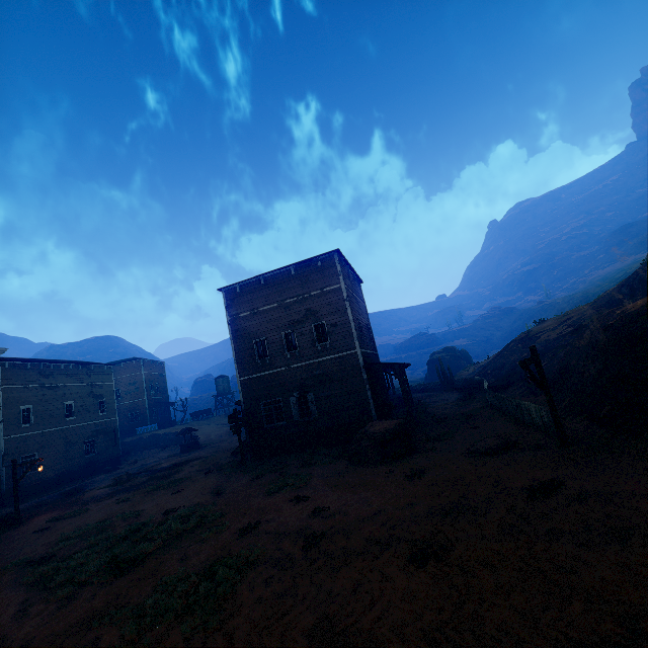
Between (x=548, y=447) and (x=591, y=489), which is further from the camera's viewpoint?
(x=548, y=447)

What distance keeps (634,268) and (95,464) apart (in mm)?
87739

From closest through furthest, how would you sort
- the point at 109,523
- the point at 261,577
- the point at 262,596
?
1. the point at 262,596
2. the point at 261,577
3. the point at 109,523

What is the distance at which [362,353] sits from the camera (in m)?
19.3

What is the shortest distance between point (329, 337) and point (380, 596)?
14239mm

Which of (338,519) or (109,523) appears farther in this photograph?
(109,523)

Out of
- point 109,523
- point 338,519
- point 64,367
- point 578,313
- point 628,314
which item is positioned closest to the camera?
point 338,519

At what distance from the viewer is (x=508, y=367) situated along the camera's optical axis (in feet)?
90.1

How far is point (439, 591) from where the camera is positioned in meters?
5.18

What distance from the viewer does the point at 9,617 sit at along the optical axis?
7.57 metres

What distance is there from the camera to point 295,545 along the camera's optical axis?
7777 mm

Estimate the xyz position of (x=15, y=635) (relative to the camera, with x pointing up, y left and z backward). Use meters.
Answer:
(-6.43, 6.37, -6.69)

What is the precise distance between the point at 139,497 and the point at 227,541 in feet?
37.2

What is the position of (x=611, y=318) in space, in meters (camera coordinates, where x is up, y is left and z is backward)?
(0.22, -11.54, -13.03)

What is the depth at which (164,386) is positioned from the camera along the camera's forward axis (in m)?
56.0

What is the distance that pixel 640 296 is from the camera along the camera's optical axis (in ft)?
71.7

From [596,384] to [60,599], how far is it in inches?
679

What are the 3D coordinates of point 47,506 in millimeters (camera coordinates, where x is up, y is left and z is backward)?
(-11572, 17534, -20516)

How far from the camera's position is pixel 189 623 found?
571 centimetres

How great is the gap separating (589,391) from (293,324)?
47.0 ft

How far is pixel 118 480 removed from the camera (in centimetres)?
2303

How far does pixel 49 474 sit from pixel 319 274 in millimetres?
29450

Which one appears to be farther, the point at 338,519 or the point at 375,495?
the point at 375,495
